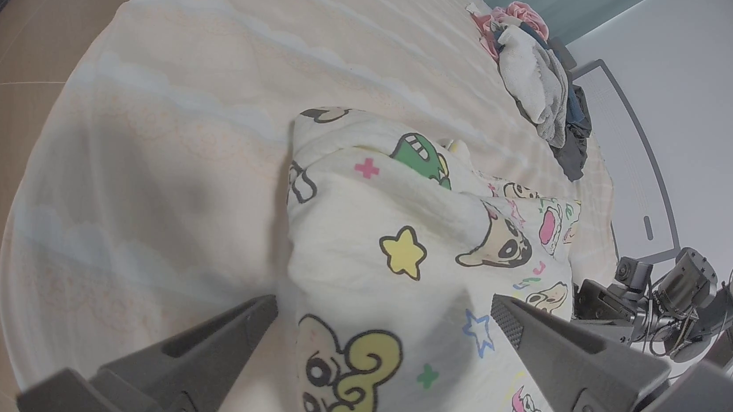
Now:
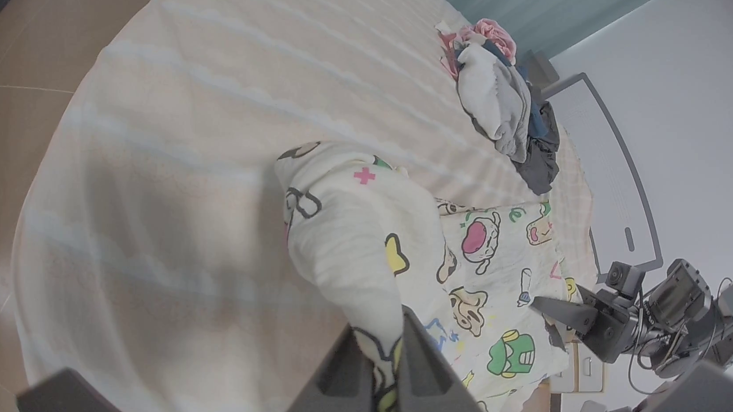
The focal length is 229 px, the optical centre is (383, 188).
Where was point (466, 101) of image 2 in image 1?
[510, 83]
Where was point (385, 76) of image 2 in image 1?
[442, 51]
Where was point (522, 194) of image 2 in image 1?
[562, 180]
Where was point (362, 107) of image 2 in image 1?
[432, 81]
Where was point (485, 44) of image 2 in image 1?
[521, 26]
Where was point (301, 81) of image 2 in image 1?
[371, 47]
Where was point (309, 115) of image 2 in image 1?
[387, 84]
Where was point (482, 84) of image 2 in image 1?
[524, 66]
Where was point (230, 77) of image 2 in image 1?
[294, 34]
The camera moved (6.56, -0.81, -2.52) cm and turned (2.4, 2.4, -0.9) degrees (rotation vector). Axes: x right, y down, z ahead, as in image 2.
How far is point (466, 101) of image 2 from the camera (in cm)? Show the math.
Same point in image 1: (510, 83)
Lens distortion: too large to triangulate
Depth ~ 42.6 cm
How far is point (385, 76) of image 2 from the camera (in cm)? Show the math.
Same point in image 1: (442, 51)
Lens distortion: too large to triangulate
Depth ~ 29.8 cm
